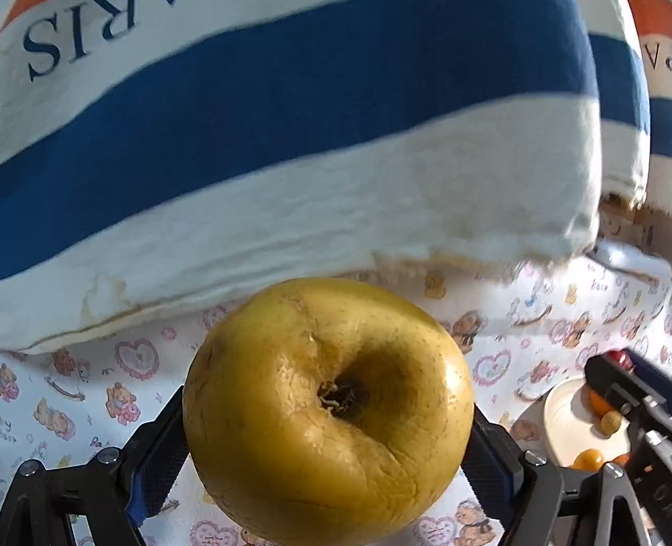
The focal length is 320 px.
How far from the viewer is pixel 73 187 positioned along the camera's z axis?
0.101 meters

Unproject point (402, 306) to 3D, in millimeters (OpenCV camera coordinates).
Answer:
(18, 9, 83)

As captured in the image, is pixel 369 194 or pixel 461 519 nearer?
pixel 369 194

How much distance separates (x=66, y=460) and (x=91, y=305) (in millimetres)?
166

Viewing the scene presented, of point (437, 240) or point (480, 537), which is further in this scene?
point (480, 537)

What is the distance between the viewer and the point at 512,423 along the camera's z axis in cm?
22.2

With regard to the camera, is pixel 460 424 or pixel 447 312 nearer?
pixel 460 424

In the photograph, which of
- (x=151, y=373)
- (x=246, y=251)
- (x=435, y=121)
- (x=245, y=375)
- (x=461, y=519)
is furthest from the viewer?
(x=151, y=373)

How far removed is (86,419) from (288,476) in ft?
0.753

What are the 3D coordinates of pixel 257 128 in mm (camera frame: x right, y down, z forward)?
(-28, -53, 104)

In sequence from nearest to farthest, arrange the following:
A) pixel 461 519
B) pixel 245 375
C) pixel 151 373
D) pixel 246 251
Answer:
1. pixel 245 375
2. pixel 246 251
3. pixel 461 519
4. pixel 151 373

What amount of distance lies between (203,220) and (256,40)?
0.075 meters

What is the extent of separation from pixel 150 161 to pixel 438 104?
0.105 meters

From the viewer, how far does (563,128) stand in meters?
0.069

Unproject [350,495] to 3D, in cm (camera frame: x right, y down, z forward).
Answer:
(0.4, 4.7, 5.6)

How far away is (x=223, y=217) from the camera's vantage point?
0.361 feet

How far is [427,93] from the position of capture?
8.9 centimetres

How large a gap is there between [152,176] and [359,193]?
79mm

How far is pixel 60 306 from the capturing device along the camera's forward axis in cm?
10.3

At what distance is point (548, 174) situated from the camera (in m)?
0.074

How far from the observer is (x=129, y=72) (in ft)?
0.314

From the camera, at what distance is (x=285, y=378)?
66 mm

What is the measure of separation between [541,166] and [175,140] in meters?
0.124
